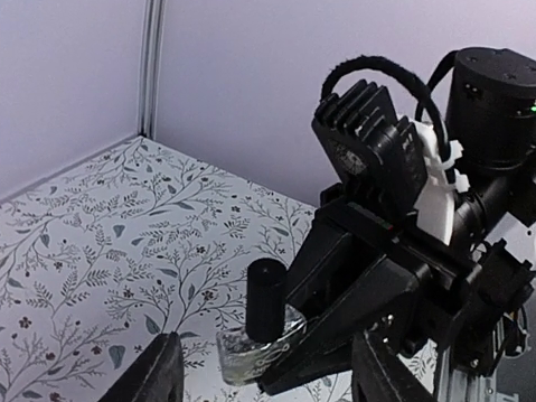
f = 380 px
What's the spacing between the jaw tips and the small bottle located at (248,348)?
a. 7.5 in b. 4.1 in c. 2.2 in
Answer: c
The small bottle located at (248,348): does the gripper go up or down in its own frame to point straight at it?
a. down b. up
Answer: a
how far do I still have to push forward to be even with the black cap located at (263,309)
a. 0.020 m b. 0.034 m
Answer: b
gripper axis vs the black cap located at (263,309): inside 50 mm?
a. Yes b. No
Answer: a
